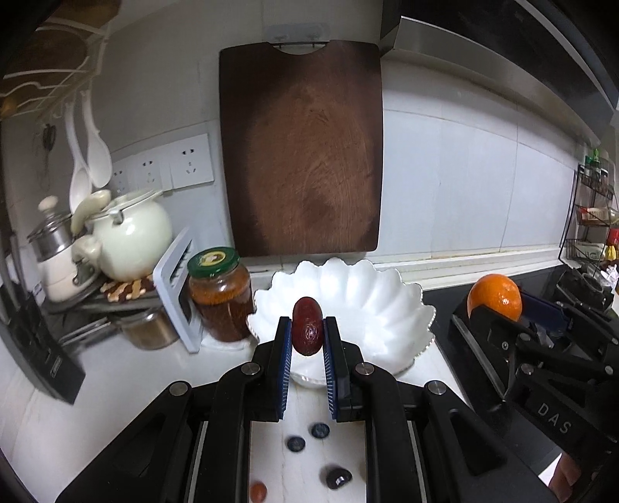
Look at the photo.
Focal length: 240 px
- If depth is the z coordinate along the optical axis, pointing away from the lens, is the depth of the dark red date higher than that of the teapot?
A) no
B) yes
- A
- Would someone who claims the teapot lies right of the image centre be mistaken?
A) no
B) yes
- B
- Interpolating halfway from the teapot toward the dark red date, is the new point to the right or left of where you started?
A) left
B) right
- B
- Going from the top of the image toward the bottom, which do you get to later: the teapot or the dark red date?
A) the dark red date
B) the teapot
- A
